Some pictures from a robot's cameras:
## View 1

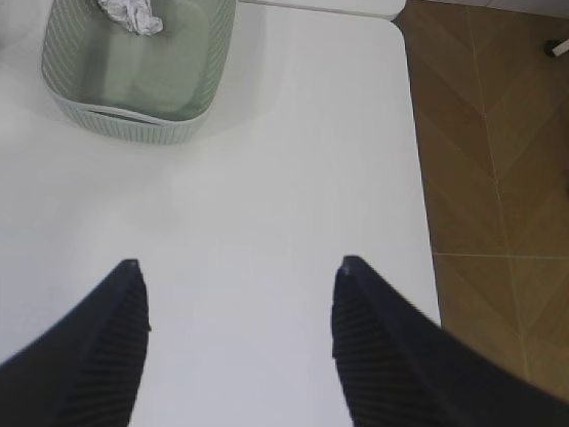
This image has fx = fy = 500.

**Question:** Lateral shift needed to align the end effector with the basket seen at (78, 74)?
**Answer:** Best guess: 6 inches left.

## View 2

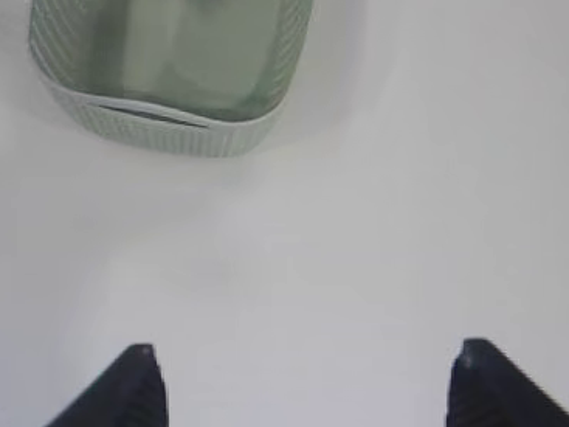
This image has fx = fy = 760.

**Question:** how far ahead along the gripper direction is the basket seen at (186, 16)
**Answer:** Estimated 17 inches.

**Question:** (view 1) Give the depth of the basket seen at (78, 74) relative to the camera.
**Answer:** Its depth is about 20 inches.

